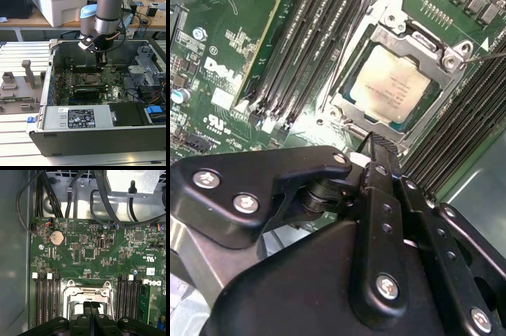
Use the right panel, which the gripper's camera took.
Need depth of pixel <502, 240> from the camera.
Around 6.2 inches.
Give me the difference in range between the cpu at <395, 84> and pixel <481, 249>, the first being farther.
3.0 inches behind.
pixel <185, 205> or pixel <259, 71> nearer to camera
Pixel <185, 205>.
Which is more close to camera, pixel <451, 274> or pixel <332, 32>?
Looks like pixel <451, 274>.
